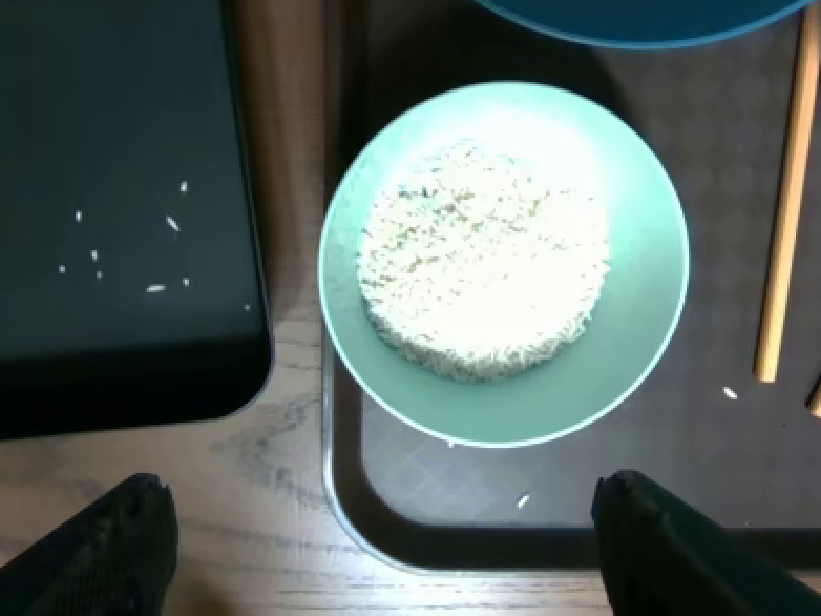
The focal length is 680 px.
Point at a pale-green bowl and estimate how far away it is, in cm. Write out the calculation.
Pixel: (530, 118)
Endpoints: (392, 413), (614, 117)
Size in the image = sqrt((614 - 392)**2 + (413 - 117)**2) = 370 px
Actual size ~ 11.9 cm
Distance from the camera = focal length * actual size / size in the image = 680 * 11.9 / 370 = 21.9 cm
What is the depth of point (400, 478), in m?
0.28
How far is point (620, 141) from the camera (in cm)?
21.8
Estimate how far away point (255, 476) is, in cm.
28.2
